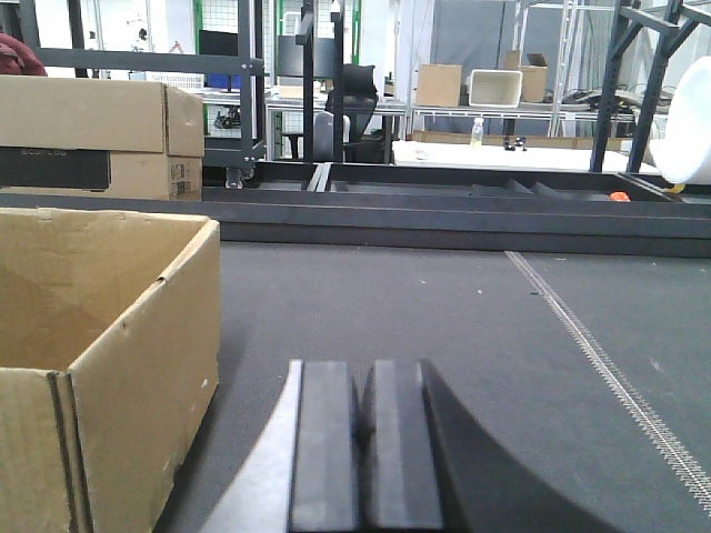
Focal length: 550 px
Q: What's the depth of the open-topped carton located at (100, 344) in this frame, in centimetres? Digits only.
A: 30.1
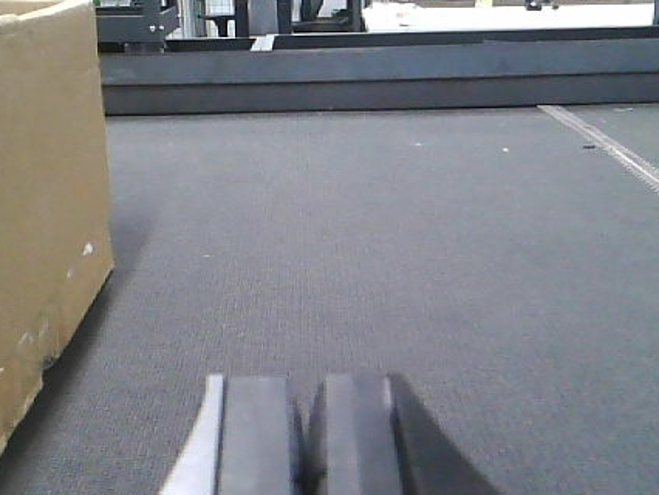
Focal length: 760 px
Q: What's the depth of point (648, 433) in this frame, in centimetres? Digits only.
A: 36.1
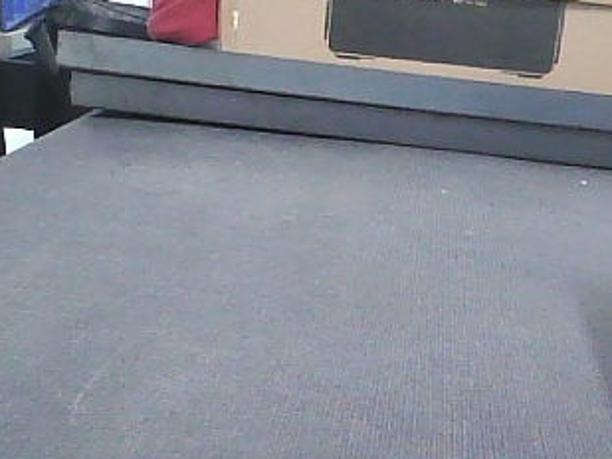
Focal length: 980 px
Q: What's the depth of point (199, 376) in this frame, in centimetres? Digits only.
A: 49.4
